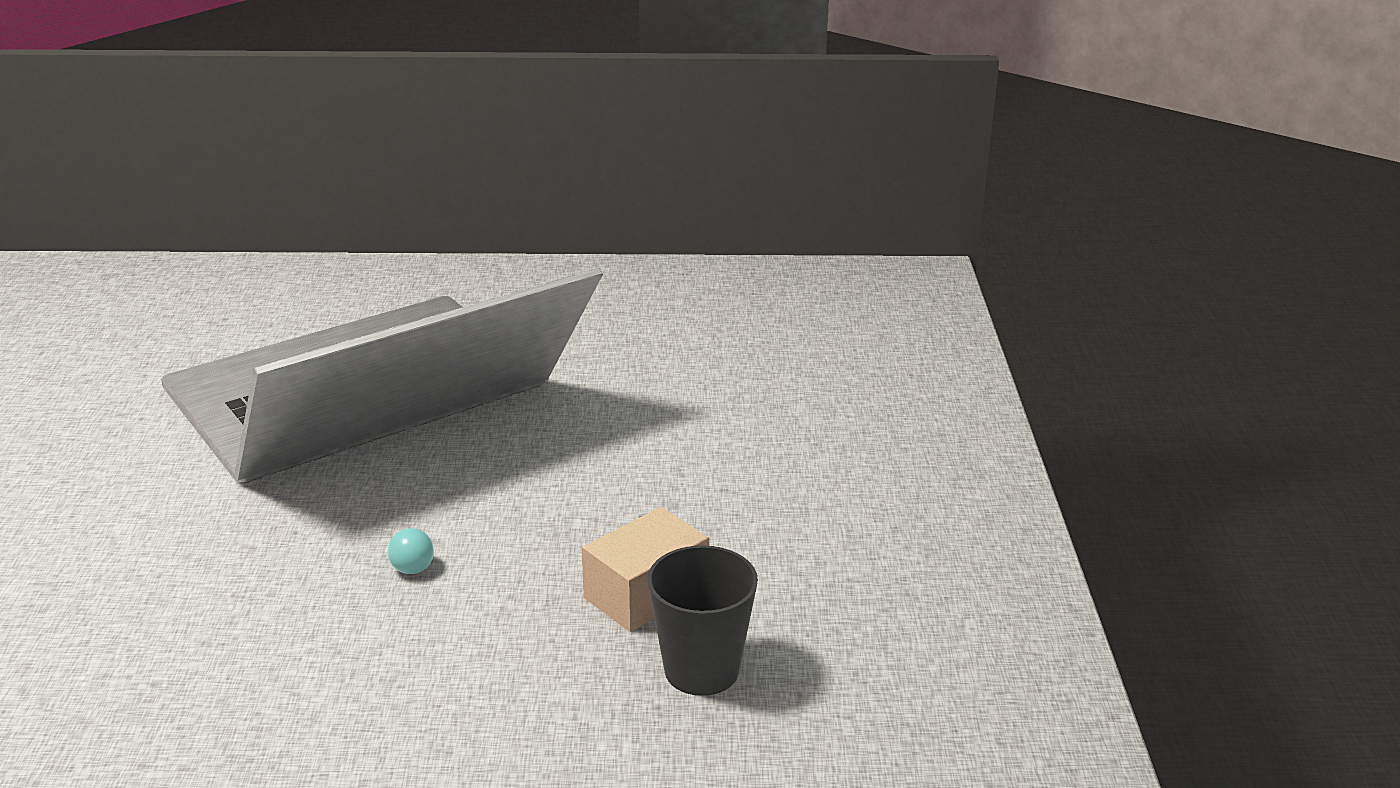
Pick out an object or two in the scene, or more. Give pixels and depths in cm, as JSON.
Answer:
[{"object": "box", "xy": [630, 563], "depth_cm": 122.7}, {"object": "ball", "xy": [410, 551], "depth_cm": 127.9}]

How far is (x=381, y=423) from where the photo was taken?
146.5 centimetres

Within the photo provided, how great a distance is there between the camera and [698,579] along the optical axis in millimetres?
1195

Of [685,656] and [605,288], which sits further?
[605,288]

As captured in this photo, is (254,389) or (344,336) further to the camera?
(344,336)

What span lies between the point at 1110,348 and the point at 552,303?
180.8 centimetres

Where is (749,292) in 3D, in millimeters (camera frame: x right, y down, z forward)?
(59, -121, 1776)

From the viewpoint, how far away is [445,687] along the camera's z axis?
1.178 meters

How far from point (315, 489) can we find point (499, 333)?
229 mm

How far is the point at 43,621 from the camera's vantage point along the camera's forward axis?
1244 mm

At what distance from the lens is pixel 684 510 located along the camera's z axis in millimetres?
1388

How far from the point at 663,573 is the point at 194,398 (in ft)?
2.045

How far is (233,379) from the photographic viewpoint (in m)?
1.568

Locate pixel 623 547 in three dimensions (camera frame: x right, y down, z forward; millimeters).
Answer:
(-64, 128, 1246)

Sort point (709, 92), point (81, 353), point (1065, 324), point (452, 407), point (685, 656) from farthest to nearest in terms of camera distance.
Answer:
point (1065, 324) → point (709, 92) → point (81, 353) → point (452, 407) → point (685, 656)

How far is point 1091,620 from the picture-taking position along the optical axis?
1.254m

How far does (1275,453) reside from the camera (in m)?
2.625

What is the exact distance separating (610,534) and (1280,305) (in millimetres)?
2278
